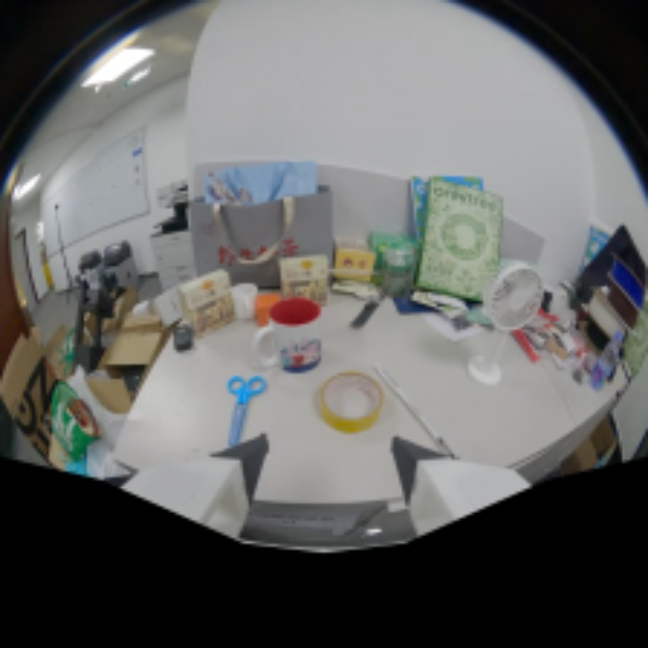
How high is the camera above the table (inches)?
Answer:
11.7 inches.
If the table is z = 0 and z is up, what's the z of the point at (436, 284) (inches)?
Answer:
2.0 inches.
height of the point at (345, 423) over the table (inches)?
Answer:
0.8 inches.
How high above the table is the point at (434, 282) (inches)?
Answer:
2.1 inches.
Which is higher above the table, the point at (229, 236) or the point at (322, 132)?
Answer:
The point at (322, 132).
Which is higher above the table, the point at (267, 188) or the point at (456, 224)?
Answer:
The point at (267, 188).
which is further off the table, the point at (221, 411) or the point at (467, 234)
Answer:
The point at (467, 234).
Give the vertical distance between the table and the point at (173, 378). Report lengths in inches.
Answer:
0.0 inches.
